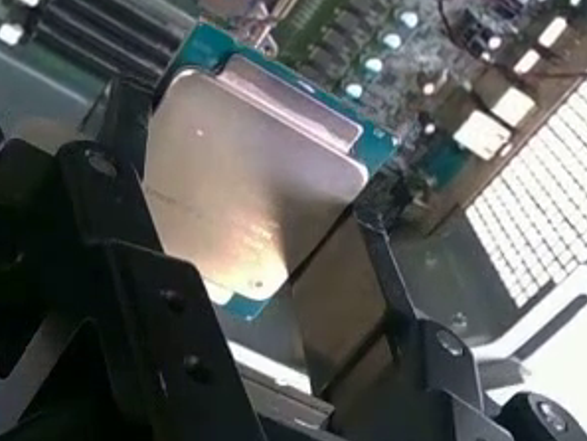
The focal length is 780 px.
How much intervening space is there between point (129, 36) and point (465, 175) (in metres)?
0.175

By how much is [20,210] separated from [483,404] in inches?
2.77

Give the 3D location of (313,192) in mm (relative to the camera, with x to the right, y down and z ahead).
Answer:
(3, -5, 142)

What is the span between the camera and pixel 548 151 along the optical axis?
35.3cm

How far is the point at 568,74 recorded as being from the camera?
1.180 feet

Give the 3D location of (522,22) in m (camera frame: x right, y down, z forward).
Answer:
(0.106, -0.092, 0.372)

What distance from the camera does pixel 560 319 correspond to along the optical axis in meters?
0.301

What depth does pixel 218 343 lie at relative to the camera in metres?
0.084

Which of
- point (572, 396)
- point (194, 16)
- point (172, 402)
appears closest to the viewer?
point (172, 402)

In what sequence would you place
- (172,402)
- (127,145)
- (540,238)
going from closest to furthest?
1. (172,402)
2. (127,145)
3. (540,238)

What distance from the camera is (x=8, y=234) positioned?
97 millimetres

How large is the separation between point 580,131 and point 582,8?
64 millimetres

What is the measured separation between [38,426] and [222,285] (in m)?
0.083

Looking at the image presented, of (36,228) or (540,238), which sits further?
(540,238)

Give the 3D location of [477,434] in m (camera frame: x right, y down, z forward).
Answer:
(0.022, 0.026, 0.097)

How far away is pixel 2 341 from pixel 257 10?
0.283 m

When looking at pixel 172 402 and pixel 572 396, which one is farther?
pixel 572 396

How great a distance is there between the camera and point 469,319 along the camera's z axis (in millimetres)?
323

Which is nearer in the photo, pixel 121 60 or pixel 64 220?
pixel 64 220

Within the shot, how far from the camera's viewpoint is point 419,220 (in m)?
0.401

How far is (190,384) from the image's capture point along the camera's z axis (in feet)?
0.248

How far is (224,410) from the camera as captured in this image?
75 millimetres

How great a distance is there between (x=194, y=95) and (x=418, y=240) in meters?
0.263
